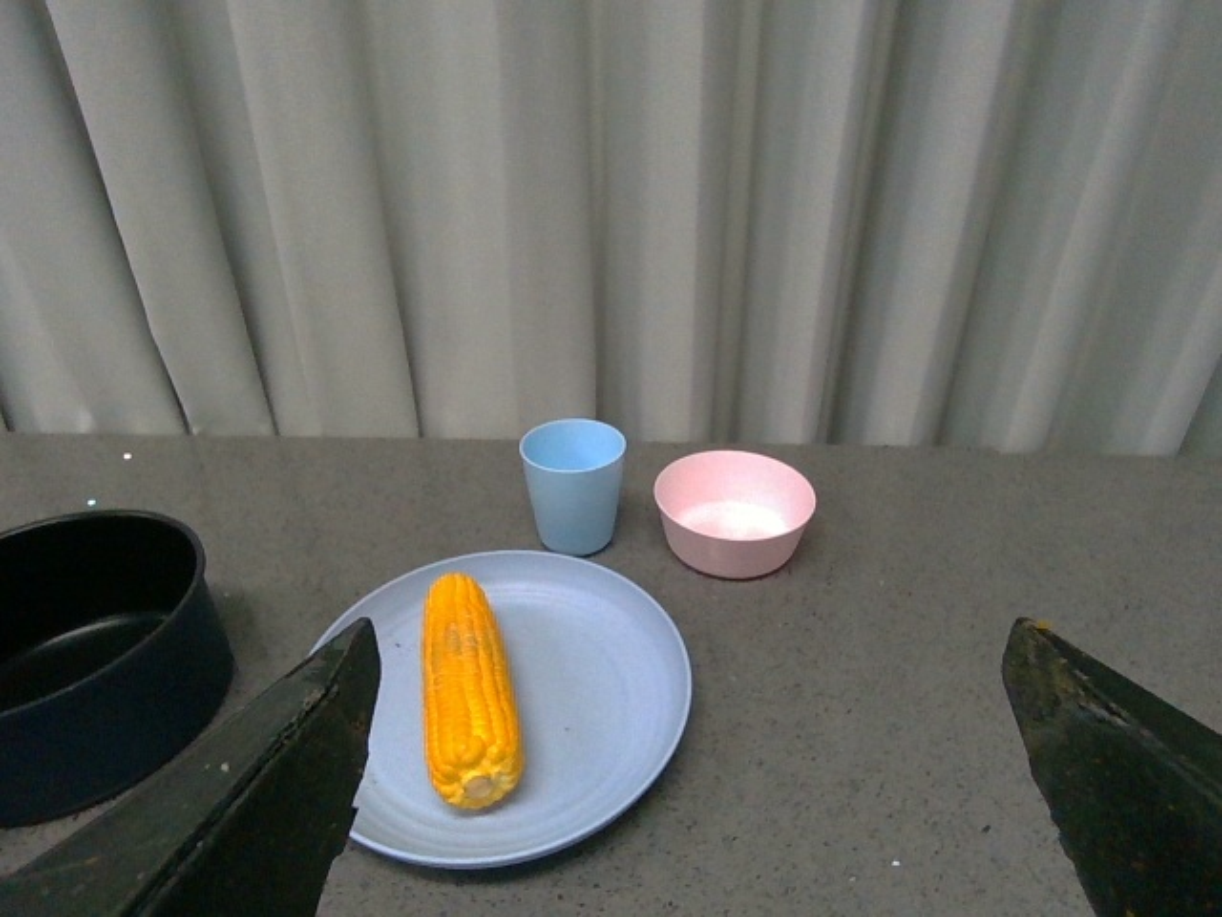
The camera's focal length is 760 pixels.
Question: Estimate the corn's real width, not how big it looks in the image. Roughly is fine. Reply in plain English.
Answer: Around 0.05 meters, I'd say.

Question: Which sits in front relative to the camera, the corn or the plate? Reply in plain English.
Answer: The closer one is the corn.

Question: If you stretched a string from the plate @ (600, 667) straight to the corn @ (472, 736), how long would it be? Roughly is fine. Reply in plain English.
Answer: Just about 0.12 meters.

